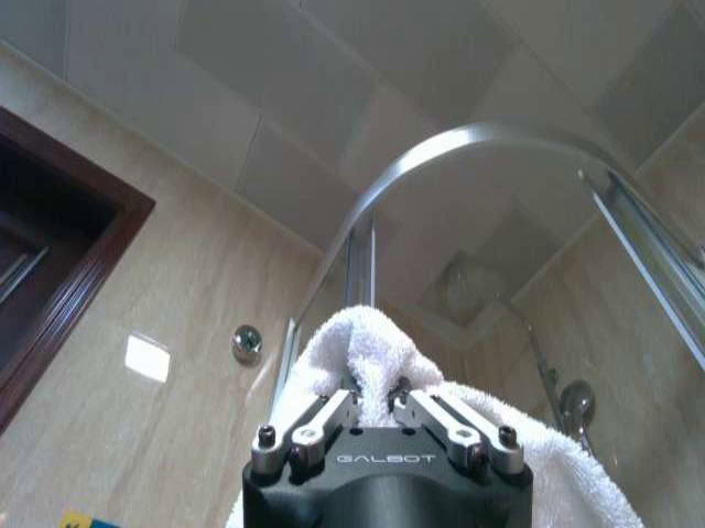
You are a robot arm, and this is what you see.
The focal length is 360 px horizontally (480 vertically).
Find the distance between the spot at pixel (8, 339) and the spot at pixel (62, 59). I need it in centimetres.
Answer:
74.3 centimetres
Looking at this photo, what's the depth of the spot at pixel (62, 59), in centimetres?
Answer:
120.1 centimetres
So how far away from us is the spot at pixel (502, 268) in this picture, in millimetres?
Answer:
1383 millimetres
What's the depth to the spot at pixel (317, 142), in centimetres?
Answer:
130.5 centimetres
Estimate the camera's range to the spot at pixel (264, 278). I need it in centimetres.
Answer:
130.8 centimetres
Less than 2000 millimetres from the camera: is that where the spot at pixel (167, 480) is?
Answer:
yes
